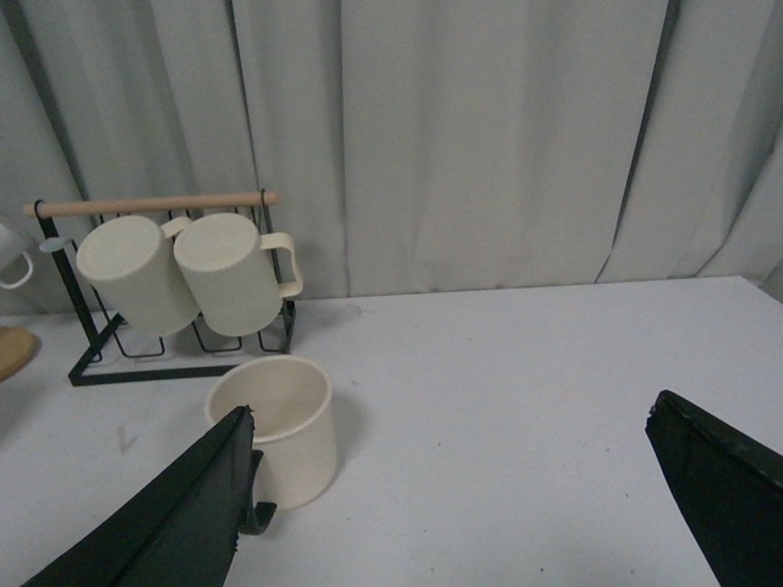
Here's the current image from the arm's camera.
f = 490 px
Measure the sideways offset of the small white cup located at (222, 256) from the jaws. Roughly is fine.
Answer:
Left by 16 centimetres.
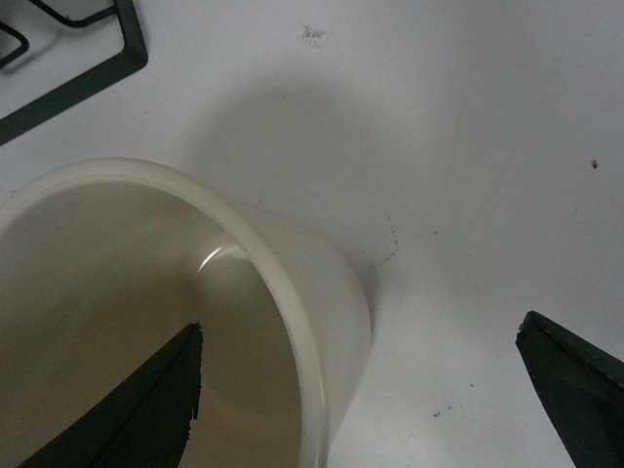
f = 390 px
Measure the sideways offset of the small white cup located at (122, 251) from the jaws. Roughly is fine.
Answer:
Left by 7 centimetres.
